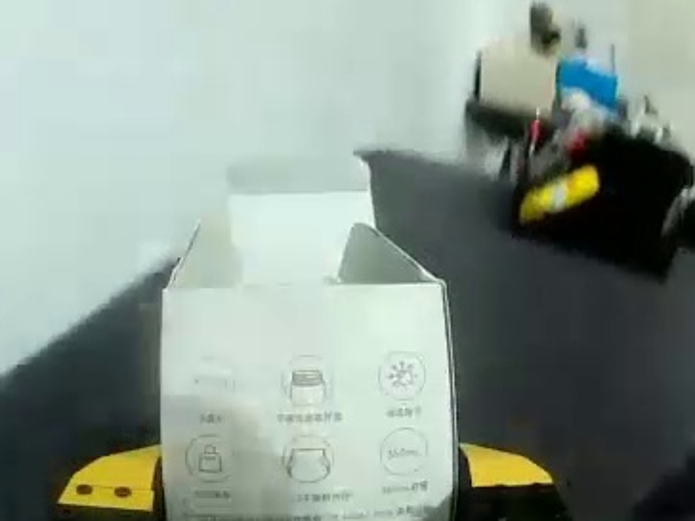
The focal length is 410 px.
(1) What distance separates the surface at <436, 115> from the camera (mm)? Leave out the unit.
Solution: 867
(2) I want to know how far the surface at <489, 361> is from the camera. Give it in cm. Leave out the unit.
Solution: 29.2
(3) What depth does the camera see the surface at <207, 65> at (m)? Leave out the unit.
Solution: 0.362
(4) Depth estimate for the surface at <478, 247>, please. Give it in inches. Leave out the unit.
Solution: 16.6
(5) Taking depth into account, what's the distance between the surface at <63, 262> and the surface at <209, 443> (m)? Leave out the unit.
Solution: 0.310
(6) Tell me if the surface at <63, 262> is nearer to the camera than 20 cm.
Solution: no
